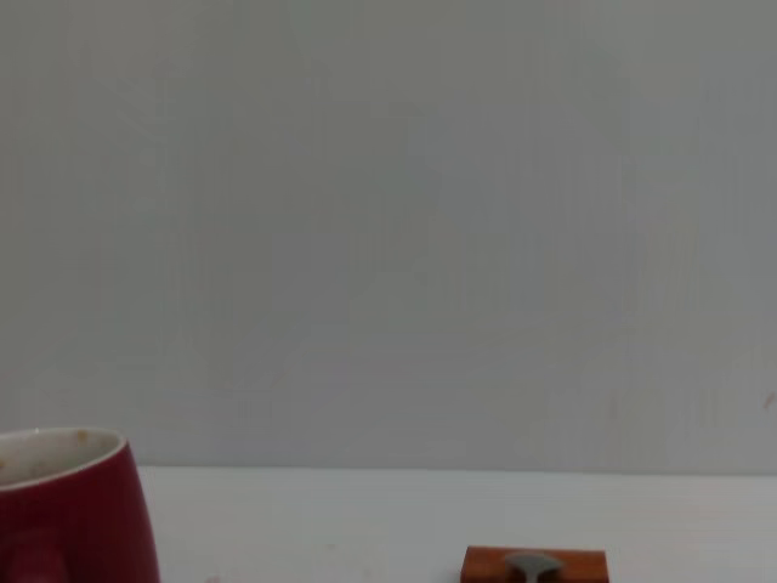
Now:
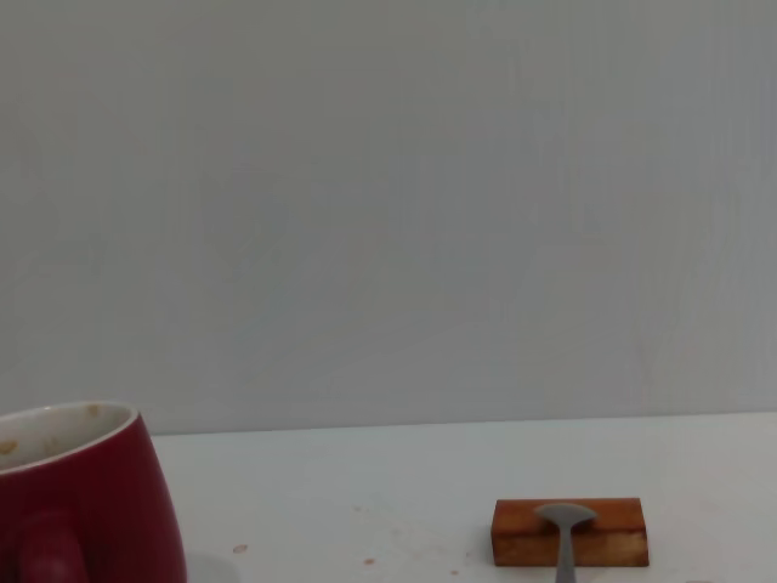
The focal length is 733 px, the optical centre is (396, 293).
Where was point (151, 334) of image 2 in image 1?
[139, 363]
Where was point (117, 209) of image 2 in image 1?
[115, 240]
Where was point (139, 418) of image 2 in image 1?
[126, 446]
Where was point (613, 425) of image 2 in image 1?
[586, 479]
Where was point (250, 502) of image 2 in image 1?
[226, 535]
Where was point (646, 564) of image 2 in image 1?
out of view
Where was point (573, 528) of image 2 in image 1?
[539, 577]
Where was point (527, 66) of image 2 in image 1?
[518, 130]
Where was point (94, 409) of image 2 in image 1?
[82, 435]
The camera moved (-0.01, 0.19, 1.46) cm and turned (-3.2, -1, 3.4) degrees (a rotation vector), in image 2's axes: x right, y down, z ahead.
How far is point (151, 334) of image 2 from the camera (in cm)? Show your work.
In image 1: (139, 363)
Lens distortion: small
With the camera's turn undone = (139, 363) rotated by (3.2, 1, -3.4) degrees = (158, 336)
Shift in x = 158 - 151 = 7 px, too small to triangulate
Estimated depth ~ 50.1 cm
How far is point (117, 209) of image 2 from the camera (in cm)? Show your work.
In image 1: (115, 240)
Lens distortion: small
With the camera's turn undone = (115, 240) rotated by (3.2, 1, -3.4) degrees = (124, 216)
Shift in x = 124 - 117 = 7 px, too small to triangulate
Estimated depth ~ 47.9 cm
